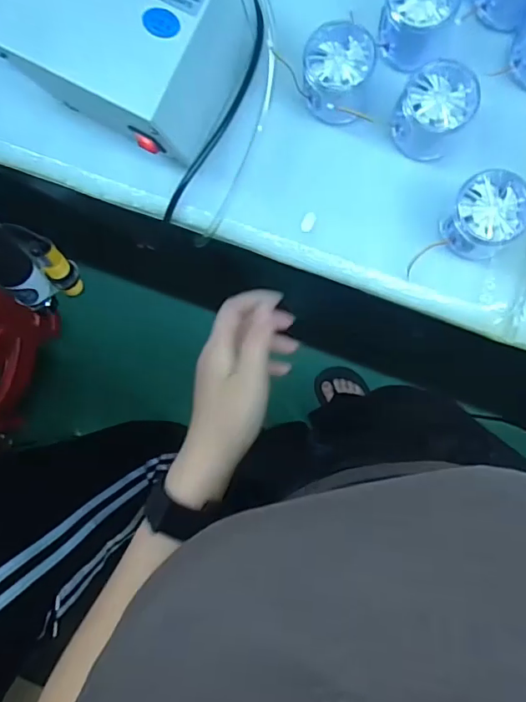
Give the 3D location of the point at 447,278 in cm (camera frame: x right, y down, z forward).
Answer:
(16.1, -6.3, 42.9)

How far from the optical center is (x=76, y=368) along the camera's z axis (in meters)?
1.353

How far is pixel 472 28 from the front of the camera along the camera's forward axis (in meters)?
0.410

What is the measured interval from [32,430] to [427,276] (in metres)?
1.168

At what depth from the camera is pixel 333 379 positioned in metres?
1.140

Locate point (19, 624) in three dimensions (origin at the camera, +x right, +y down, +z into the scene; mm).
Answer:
(-221, 249, 459)

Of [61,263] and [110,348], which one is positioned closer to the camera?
[61,263]

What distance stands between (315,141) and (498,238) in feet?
0.574

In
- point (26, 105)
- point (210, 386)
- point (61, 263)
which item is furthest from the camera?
point (26, 105)

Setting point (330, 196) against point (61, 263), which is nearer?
point (61, 263)

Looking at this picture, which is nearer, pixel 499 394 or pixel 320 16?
pixel 320 16

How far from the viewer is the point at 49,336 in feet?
4.159

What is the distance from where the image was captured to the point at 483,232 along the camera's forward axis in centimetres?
37.1

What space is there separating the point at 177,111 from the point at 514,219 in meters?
0.269

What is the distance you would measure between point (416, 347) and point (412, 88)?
2.655 feet

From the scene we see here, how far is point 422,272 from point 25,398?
1.118m

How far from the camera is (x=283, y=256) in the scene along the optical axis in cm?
44.3

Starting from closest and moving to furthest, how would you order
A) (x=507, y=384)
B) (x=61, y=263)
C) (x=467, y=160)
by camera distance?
(x=61, y=263) < (x=467, y=160) < (x=507, y=384)

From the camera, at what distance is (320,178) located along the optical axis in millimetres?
431

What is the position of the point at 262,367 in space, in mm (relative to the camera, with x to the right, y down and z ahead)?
(0, 10, 302)

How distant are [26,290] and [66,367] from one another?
1021 mm

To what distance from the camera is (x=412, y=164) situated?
428 mm

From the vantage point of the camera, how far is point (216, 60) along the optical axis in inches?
15.52
